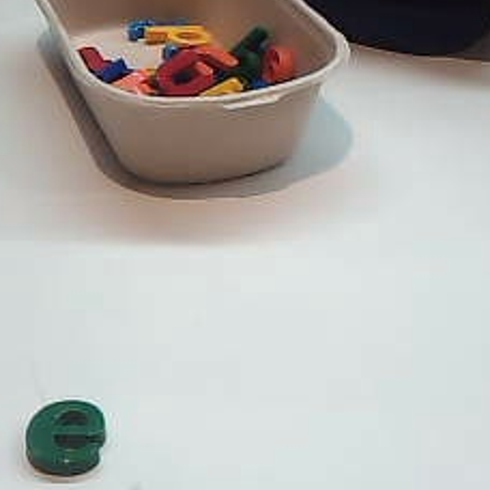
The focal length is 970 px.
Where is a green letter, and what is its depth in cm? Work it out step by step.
Pixel: (67, 437)
Edge pixels: (24, 439), (106, 439)
Span in the image = 106 − 24 = 82 px
Real span ≈ 2.3 cm
Distance from the camera = focal length × real span ÷ span in the image = 970 × 2.3 ÷ 82 = 27.2 cm
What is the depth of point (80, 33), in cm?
50.2
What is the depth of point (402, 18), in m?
0.501
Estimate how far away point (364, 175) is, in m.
0.411
